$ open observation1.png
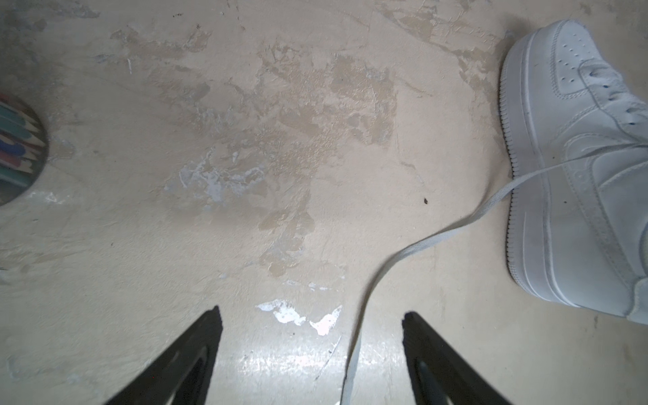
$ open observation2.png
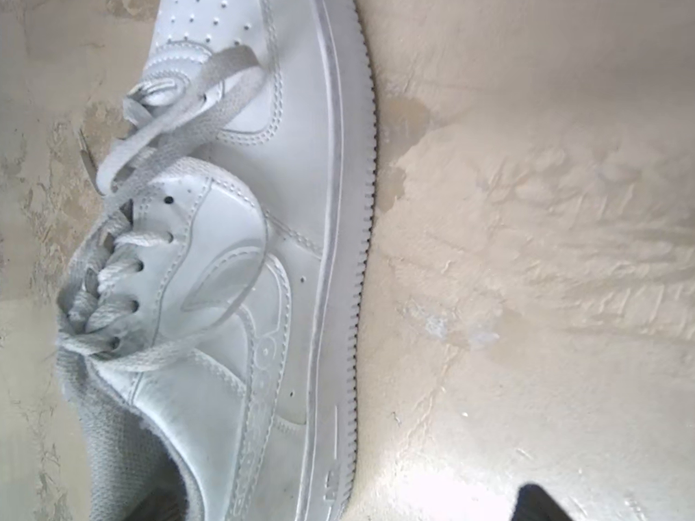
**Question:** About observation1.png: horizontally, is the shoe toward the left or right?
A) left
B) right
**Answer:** B

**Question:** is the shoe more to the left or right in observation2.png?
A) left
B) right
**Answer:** A

